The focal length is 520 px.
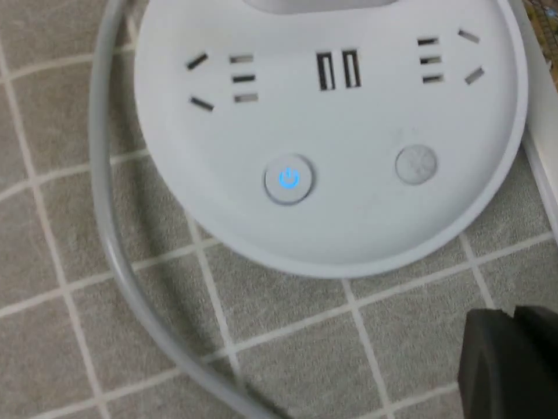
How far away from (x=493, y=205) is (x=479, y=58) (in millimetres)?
56

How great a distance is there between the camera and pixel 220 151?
169 millimetres

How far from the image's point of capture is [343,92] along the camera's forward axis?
17.2cm

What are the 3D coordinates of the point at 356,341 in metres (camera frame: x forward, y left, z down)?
(0.190, -0.028, 0.048)

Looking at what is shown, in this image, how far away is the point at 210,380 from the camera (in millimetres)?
180

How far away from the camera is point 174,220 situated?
19.5cm

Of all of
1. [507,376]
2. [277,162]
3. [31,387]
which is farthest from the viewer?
[31,387]

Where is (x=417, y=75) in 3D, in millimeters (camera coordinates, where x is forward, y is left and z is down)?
(173, -46, -45)

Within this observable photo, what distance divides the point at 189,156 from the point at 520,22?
0.451 feet

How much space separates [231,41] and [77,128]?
0.067 metres

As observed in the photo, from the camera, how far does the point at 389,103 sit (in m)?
0.172

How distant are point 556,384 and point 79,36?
19.1 centimetres

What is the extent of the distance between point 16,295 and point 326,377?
114 millimetres

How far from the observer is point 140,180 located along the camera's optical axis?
0.646 ft

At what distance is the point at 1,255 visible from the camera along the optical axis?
193 mm

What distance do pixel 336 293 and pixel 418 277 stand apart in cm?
3.2

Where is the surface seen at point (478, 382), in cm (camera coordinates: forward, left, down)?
(10.3, -4.0, 3.4)

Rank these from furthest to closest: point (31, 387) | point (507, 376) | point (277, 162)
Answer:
1. point (31, 387)
2. point (277, 162)
3. point (507, 376)

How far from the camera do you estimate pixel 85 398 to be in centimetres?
18.6

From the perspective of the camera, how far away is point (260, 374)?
189 millimetres

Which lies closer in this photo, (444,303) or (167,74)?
(167,74)

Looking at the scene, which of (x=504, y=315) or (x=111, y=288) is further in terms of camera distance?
(x=111, y=288)

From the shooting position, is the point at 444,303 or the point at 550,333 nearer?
the point at 550,333
